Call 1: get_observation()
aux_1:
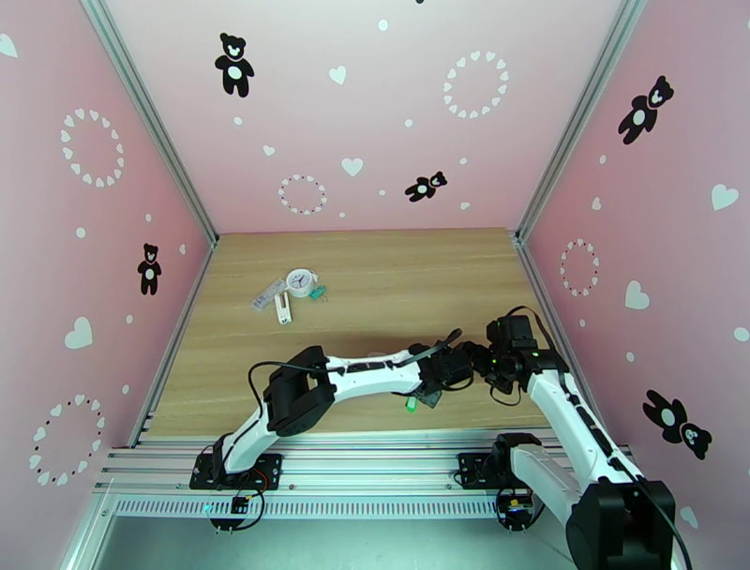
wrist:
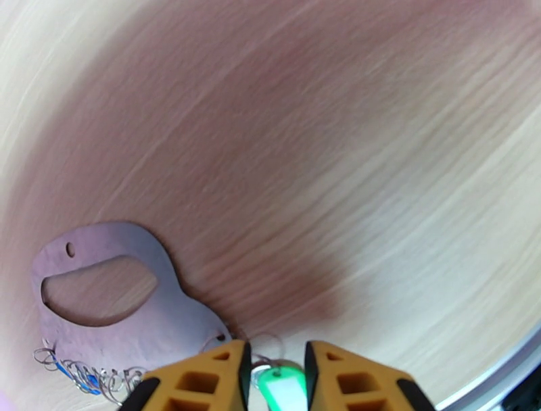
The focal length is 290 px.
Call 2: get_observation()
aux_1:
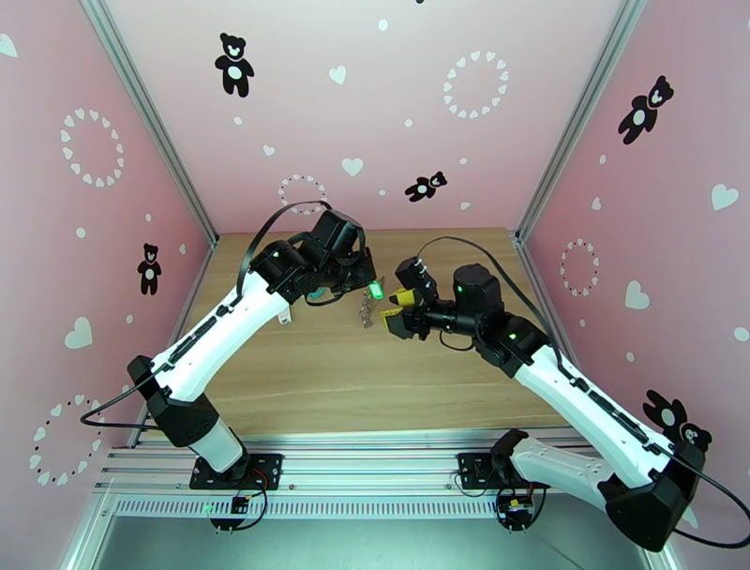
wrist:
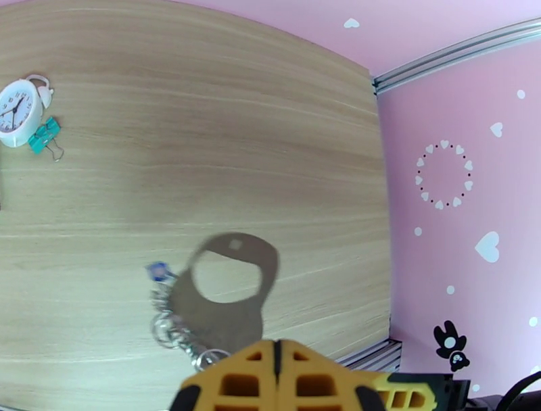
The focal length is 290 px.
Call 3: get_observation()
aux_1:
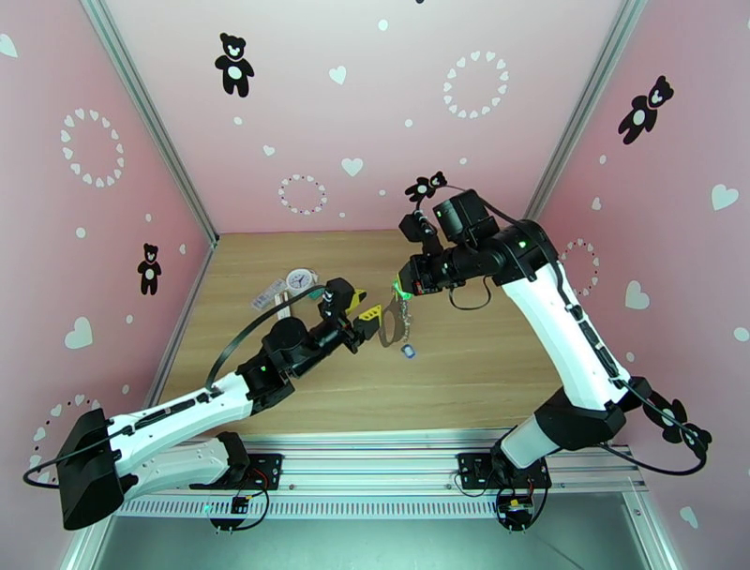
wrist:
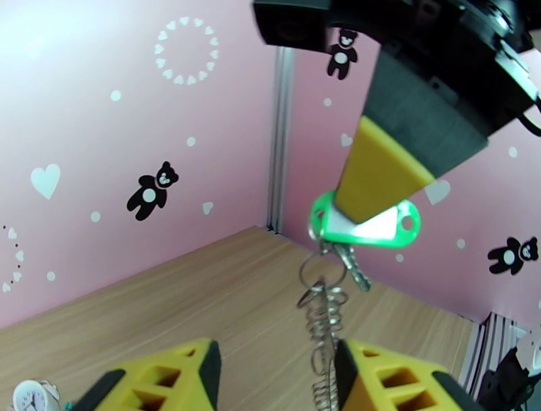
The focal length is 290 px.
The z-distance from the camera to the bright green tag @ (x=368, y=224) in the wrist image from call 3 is 115mm.
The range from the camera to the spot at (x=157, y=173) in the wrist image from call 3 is 605mm.
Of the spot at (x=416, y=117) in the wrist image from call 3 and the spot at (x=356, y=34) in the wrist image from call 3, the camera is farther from the spot at (x=356, y=34) in the wrist image from call 3.
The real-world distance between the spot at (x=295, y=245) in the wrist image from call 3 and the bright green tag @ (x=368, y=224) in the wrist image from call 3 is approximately 689mm.
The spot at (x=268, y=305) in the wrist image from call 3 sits 562mm from the camera.
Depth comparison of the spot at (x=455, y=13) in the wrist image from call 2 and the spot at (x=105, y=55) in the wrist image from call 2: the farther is the spot at (x=455, y=13) in the wrist image from call 2.
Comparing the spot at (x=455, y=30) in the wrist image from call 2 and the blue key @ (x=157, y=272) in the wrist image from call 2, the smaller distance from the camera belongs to the blue key @ (x=157, y=272) in the wrist image from call 2.
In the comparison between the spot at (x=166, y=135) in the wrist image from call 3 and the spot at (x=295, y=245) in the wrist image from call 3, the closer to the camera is the spot at (x=166, y=135) in the wrist image from call 3.
